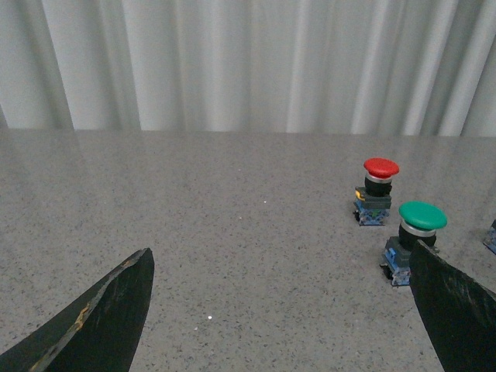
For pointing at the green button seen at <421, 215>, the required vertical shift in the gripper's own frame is down.
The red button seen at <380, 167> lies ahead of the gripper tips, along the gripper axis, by 23 cm.
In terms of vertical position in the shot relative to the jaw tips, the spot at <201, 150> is further up.
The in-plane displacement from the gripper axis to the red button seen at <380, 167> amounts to 14 cm right and 8 cm down.
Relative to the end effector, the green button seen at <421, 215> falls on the right.
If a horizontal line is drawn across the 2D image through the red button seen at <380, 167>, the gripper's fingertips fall below it.
